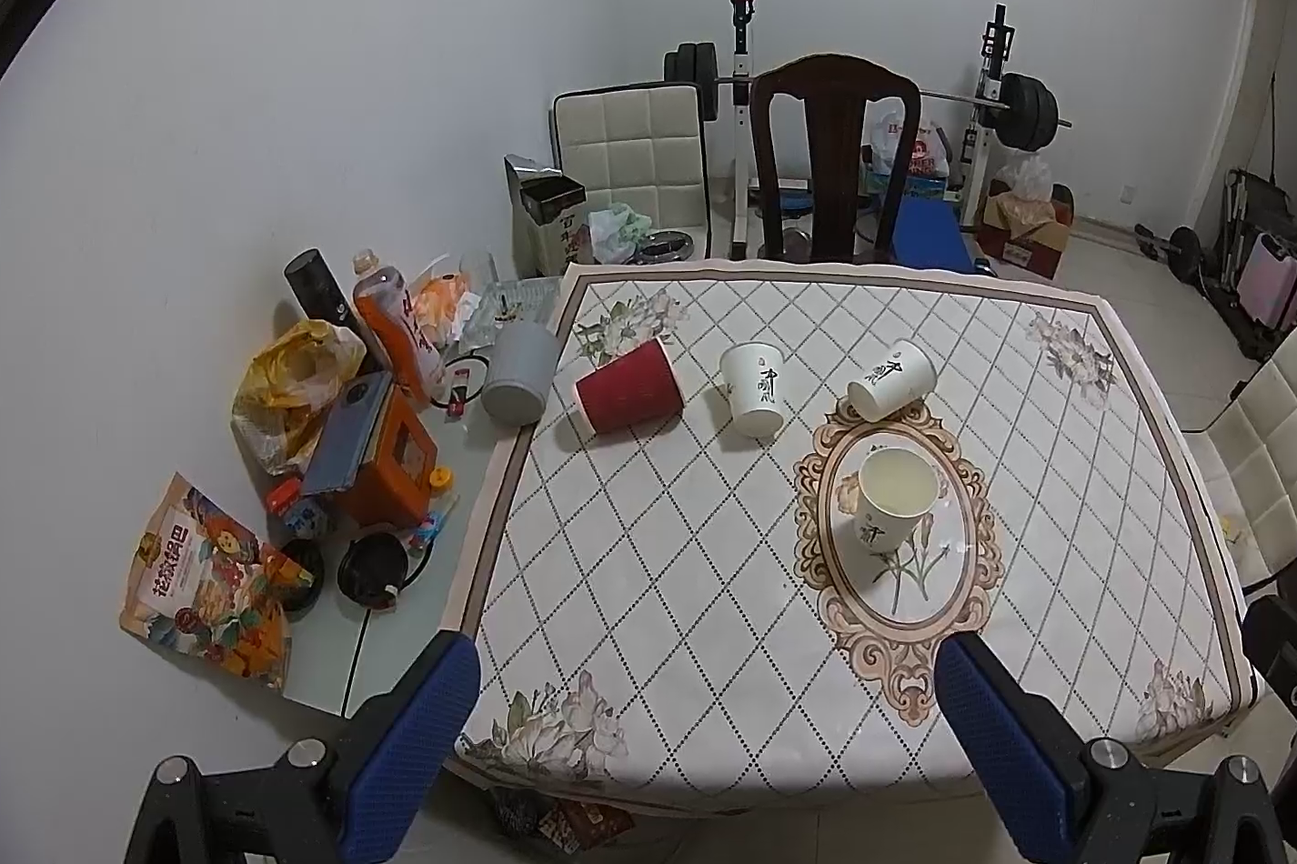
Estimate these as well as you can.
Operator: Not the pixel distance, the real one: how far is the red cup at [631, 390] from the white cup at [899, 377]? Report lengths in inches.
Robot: About 11.6 in
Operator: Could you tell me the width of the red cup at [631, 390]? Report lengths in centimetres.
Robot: About 7.4 cm
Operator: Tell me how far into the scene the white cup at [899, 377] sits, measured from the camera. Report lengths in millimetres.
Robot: About 590 mm
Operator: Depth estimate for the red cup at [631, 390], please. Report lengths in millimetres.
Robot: About 595 mm
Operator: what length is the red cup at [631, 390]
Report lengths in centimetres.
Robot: About 10.5 cm
